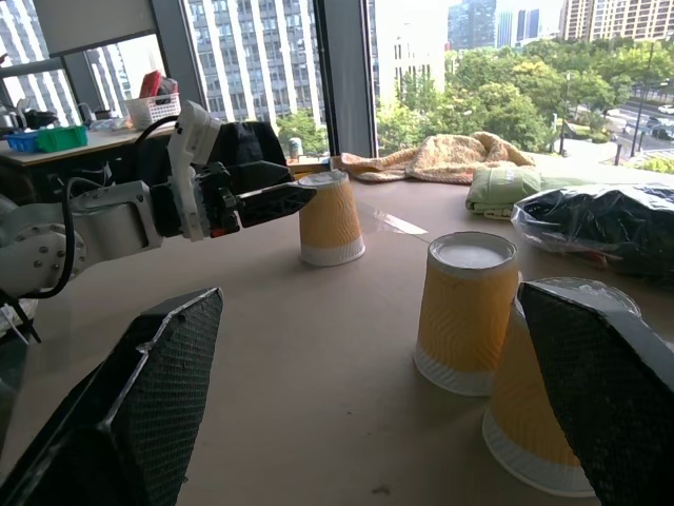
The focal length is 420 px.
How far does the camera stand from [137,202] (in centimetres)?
34.9

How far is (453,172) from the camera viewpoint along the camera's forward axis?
65.0 centimetres

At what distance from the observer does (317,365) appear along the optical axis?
29.9 centimetres

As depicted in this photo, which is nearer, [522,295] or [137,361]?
[137,361]

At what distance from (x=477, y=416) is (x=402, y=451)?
1.94 inches

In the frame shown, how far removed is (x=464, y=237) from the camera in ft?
0.893

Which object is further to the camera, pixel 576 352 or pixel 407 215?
pixel 407 215

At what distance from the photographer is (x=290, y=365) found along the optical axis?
302mm

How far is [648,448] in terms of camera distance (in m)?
0.062

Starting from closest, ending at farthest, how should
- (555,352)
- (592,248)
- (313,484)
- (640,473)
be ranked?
(640,473) → (555,352) → (313,484) → (592,248)

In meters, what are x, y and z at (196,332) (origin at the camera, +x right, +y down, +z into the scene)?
(-0.027, 0.016, 0.086)

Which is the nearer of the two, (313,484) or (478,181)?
(313,484)

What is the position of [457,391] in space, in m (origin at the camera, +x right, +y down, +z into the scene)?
(0.078, 0.085, 0.257)

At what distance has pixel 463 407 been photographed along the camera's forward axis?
247 millimetres

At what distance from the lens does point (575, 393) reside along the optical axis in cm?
7.8

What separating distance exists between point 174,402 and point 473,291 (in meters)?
0.201

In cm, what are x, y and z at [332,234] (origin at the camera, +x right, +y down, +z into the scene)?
(0.2, -1.9, 42.5)

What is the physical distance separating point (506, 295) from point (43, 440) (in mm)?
232

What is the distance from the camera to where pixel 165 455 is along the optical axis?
69 millimetres

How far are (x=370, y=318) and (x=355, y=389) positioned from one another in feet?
0.261

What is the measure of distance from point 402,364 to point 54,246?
273 mm

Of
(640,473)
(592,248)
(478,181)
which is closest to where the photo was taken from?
(640,473)

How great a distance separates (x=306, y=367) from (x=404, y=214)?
12.03 inches
